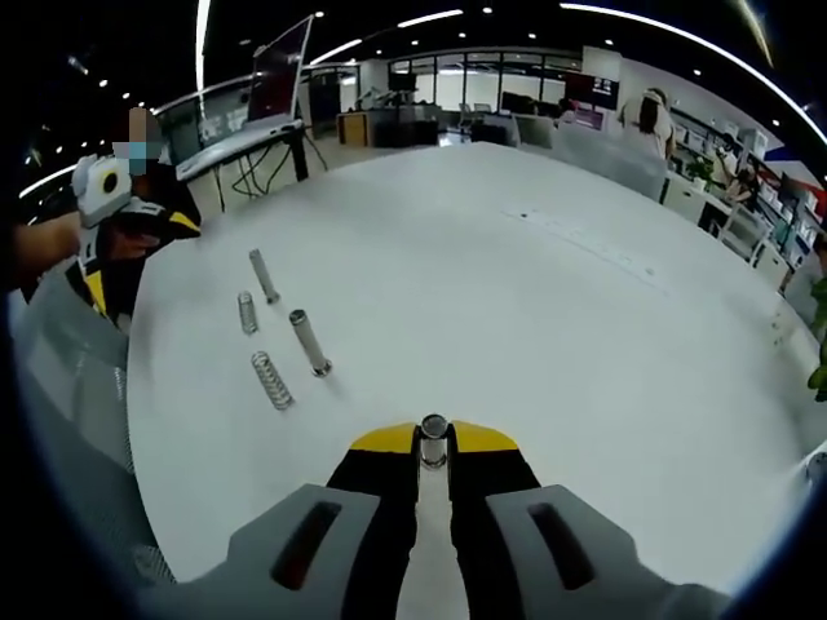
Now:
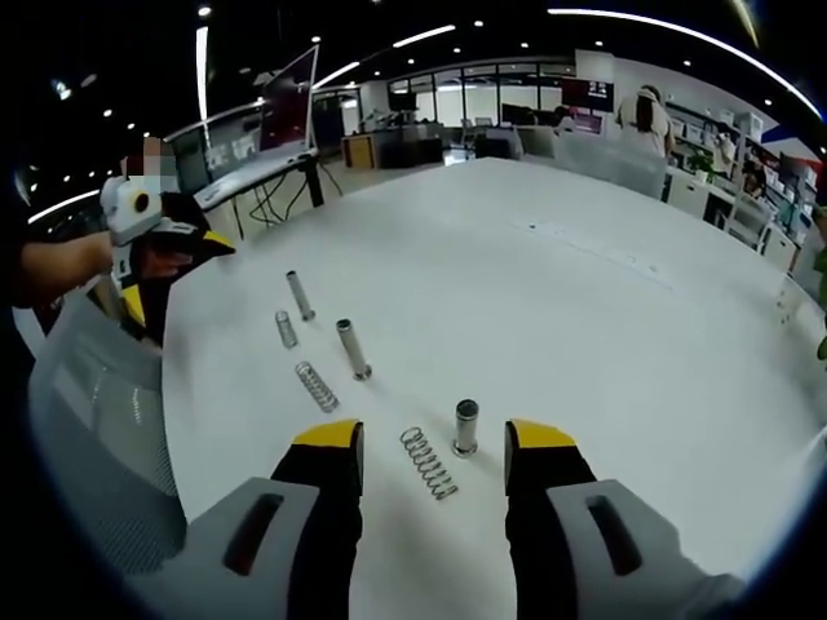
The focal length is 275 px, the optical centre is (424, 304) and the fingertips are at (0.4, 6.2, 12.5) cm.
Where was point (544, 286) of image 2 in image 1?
[534, 281]
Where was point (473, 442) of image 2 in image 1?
[442, 455]
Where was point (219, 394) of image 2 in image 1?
[177, 381]
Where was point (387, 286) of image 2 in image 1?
[360, 269]
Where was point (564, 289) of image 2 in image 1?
[554, 287]
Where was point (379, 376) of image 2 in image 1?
[337, 372]
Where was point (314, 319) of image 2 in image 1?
[279, 302]
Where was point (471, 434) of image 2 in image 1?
[439, 448]
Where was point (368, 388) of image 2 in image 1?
[327, 385]
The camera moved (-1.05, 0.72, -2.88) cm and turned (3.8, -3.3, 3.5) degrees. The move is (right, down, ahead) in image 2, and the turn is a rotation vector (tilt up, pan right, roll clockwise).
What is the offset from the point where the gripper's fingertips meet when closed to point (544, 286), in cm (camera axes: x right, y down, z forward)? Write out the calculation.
Same point in image 1: (534, 281)
Lens distortion: small
Corrected for the turn = (534, 281) rotated by (-3.8, 3.3, -3.5) degrees = (551, 292)
Shift in x = 551 - 544 = 7 px, too small to triangulate
Estimated depth ≈ 30.2 cm
Right of the camera ≈ 14.1 cm
Down from the camera ≈ -2.1 cm
Offset = (right, down, depth) - fingertips = (14.1, -2.1, 30.2) - (0.4, 6.2, 12.5) = (13.7, -8.3, 17.7) cm
Between the fingers? no
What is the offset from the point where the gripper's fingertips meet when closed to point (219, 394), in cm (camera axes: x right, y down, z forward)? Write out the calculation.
Same point in image 1: (177, 381)
Lens distortion: too large to triangulate
Estimated depth ≈ 20.8 cm
Right of the camera ≈ -20.7 cm
Down from the camera ≈ 9.1 cm
Offset = (right, down, depth) - fingertips = (-20.7, 9.1, 20.8) - (0.4, 6.2, 12.5) = (-21.1, 2.9, 8.3) cm
Between the fingers? no
